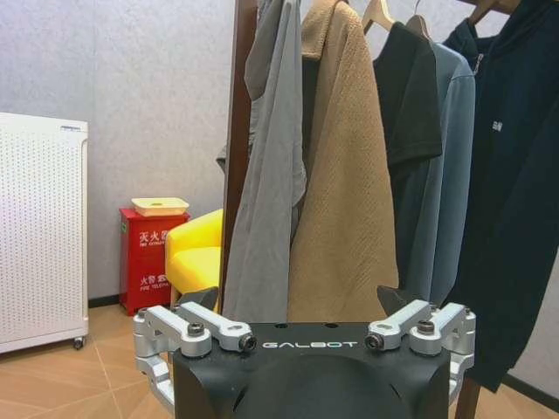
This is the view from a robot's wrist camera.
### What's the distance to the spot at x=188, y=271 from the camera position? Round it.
Approx. 174 centimetres.

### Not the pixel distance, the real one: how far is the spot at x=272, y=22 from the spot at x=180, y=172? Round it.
Approx. 181 centimetres.

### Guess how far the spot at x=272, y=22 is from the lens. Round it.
Approx. 46 centimetres.

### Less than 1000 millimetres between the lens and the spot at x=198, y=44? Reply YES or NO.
NO.

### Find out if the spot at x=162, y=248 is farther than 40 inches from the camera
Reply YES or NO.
YES.

